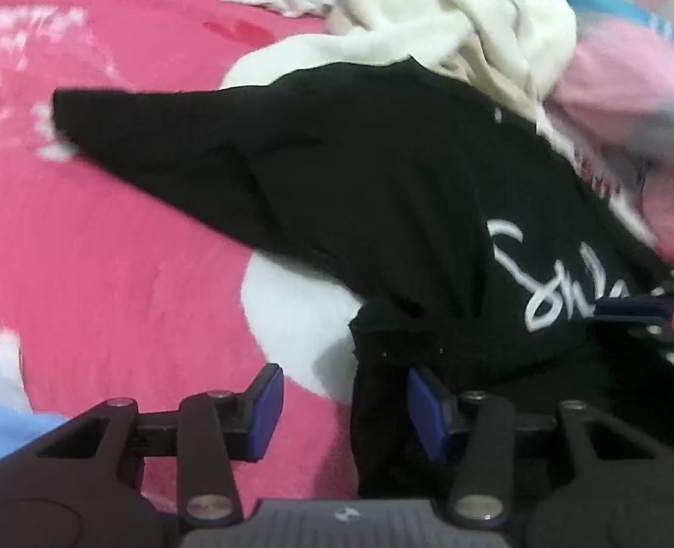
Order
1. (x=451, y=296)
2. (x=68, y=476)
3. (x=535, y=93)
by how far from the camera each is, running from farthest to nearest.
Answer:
1. (x=535, y=93)
2. (x=451, y=296)
3. (x=68, y=476)

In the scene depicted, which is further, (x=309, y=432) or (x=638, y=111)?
(x=638, y=111)

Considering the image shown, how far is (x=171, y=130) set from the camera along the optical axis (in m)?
0.226

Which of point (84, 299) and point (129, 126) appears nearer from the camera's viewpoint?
point (84, 299)

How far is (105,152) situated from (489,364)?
0.746 feet

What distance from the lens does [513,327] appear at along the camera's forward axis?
0.841ft

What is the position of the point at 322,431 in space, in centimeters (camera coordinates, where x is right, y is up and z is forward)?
(-0.6, -6.6, 18.5)

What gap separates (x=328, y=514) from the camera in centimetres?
5.5

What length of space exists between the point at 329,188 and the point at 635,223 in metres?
0.468

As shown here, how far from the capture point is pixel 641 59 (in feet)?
1.537

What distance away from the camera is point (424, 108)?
0.367 meters

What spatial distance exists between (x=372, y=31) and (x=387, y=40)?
0.058 ft

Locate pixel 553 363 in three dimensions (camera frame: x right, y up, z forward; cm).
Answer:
(13.1, -5.5, 25.3)

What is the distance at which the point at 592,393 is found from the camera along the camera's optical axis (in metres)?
0.248

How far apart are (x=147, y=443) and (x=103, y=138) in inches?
7.12

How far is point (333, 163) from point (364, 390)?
14.9cm

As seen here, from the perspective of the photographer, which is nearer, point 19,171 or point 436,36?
point 19,171

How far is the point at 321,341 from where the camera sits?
0.694 ft

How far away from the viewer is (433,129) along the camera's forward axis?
1.157ft

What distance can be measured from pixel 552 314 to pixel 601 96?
40.8 centimetres

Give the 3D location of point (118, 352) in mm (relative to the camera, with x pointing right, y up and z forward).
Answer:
(-86, -31, 164)

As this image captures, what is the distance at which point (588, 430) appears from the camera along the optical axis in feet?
0.252

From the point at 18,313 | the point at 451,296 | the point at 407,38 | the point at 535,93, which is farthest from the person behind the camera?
the point at 535,93
